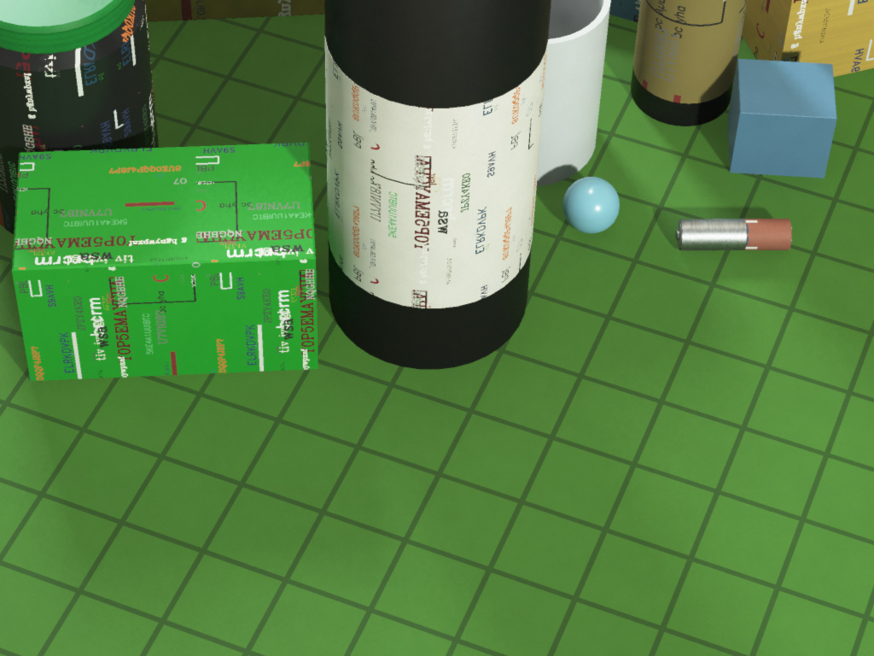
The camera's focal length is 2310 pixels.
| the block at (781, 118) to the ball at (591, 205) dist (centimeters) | 9.9 |
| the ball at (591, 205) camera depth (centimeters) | 103.5 |
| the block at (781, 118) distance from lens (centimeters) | 105.3 |
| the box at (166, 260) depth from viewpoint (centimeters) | 93.9 |
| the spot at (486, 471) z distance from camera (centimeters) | 96.3 |
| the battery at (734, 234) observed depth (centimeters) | 103.8 |
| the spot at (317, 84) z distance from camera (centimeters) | 111.4 |
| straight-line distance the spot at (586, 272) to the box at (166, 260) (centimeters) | 20.3 |
